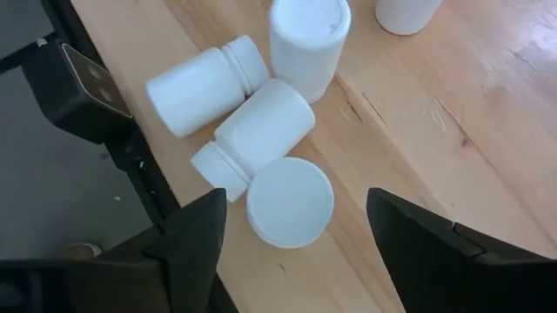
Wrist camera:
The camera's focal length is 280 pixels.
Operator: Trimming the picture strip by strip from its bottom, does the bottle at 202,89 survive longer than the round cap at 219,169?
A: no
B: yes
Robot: B
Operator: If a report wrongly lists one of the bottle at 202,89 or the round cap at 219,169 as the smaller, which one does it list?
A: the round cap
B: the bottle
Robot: B
